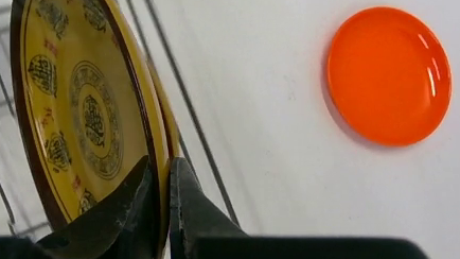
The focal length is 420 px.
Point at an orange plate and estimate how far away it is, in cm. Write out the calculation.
Position in the image: (388, 75)
Edges: (387, 6), (387, 145)
Size in pixels = 145 - 6 = 139 px
Physical size ≈ 15.1 cm
Depth = focal length × physical size / size in pixels = 420 × 15.1 / 139 = 45.6 cm
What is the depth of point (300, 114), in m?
0.427
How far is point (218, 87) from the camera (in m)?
0.412
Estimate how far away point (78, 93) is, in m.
0.202
